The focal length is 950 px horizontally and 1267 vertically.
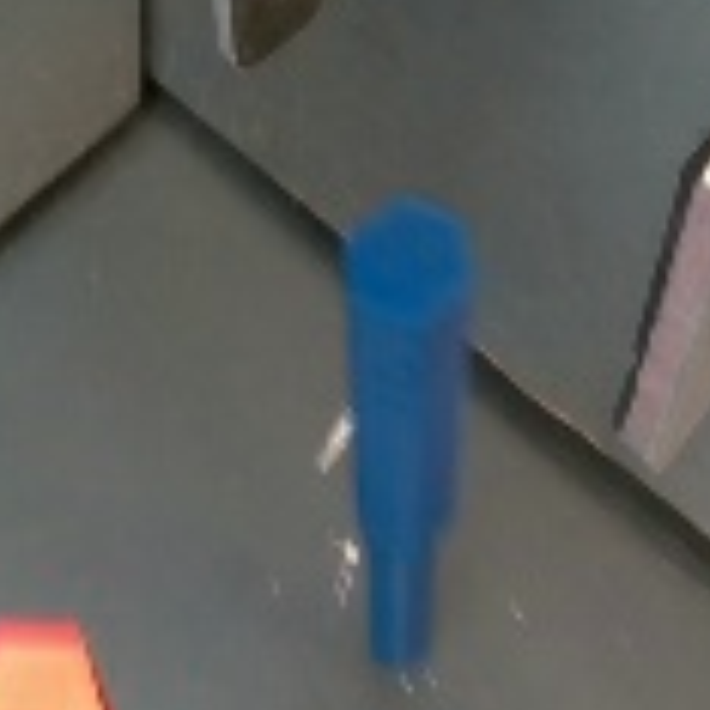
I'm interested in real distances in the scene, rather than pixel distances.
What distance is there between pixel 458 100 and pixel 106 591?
0.14 m

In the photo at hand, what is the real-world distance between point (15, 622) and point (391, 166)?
140 millimetres

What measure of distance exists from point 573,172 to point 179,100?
14.8cm

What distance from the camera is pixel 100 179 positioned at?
31.8 cm

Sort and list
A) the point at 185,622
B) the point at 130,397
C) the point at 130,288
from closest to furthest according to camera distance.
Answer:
the point at 185,622 → the point at 130,397 → the point at 130,288

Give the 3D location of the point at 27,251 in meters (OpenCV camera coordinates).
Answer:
(-0.103, -0.024, 0.302)

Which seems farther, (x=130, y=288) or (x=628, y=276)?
(x=130, y=288)

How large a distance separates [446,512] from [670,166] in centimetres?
10.1

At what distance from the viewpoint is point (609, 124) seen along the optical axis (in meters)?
0.25

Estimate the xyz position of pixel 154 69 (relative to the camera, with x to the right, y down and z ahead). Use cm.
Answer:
(-6.9, -7.4, 33.1)

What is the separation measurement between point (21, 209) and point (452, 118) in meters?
0.14

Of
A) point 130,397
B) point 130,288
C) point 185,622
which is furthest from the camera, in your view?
point 130,288

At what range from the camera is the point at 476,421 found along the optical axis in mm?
267

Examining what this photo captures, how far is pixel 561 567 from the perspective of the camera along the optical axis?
0.24 metres

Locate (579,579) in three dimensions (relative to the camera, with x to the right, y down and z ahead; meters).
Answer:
(0.058, 0.043, 0.242)

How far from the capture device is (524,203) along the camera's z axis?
0.26 metres

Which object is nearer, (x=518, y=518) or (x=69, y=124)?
(x=518, y=518)

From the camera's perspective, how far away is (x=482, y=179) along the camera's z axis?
0.883 ft

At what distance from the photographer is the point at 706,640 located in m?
0.23

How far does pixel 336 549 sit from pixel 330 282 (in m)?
0.07

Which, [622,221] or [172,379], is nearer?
[622,221]

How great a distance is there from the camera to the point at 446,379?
16.2 cm

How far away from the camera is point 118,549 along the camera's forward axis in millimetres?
249
